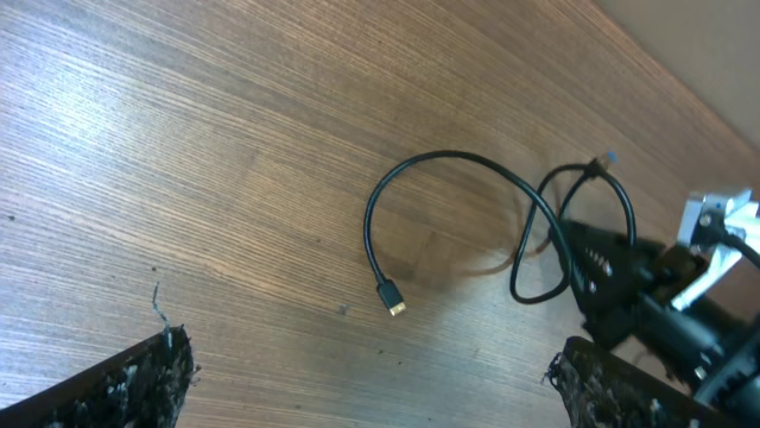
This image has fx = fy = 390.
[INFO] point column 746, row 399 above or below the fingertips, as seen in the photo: Below.
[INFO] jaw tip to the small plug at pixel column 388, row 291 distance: 24.3 cm.
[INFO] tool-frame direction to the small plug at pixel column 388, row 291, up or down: Down.
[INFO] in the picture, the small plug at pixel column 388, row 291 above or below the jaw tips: Above.
